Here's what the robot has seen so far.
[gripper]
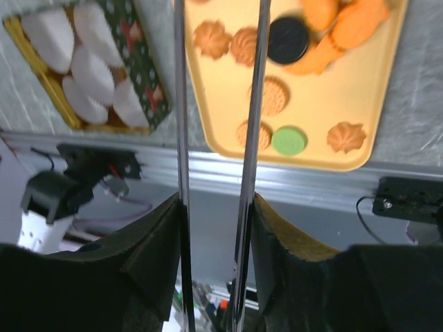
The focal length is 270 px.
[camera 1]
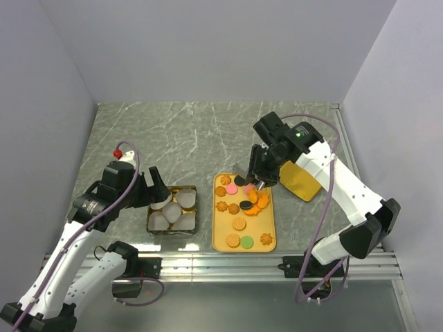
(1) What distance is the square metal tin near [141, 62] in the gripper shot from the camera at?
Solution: 34.2 centimeters
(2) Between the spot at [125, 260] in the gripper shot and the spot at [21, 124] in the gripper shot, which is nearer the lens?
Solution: the spot at [125, 260] in the gripper shot
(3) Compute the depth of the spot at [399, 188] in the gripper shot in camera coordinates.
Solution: 35.4 centimeters
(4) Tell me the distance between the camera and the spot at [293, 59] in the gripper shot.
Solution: 27.0 centimeters
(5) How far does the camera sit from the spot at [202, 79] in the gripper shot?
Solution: 35.4 centimeters
